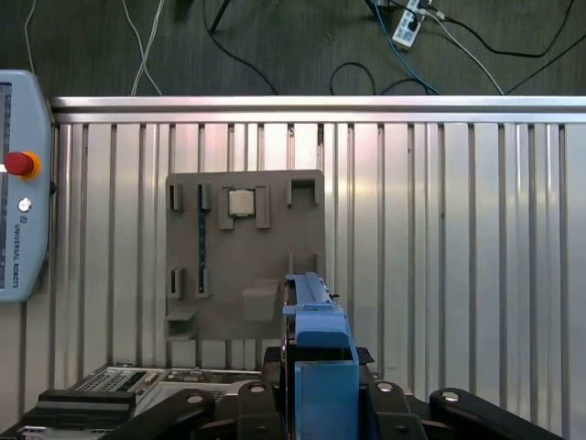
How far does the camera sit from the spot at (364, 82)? 1.336 m or so.
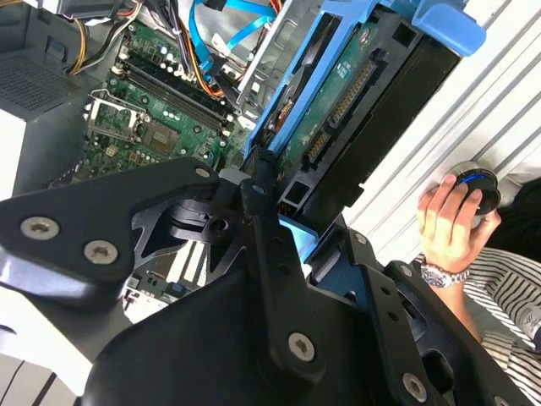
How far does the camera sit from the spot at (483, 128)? 0.447 m or so.
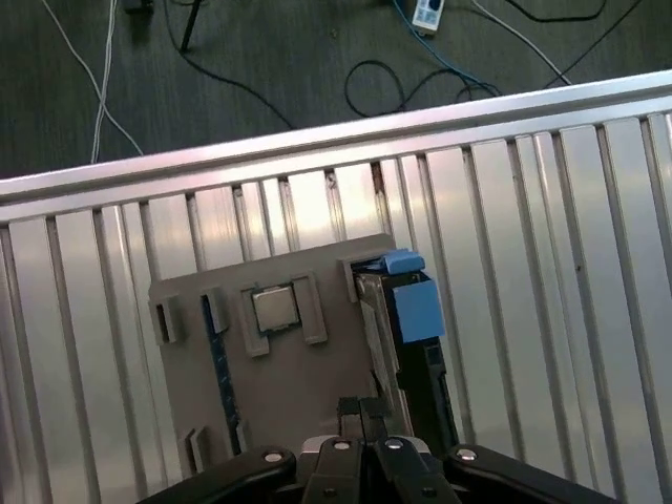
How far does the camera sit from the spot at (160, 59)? 1.201 m or so.
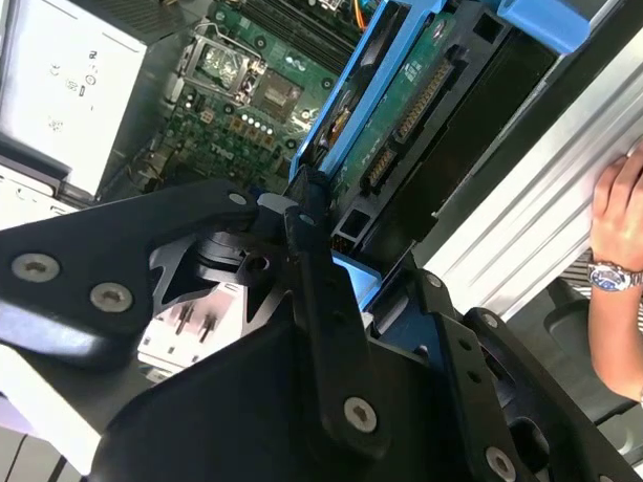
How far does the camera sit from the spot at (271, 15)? 0.376 m or so.
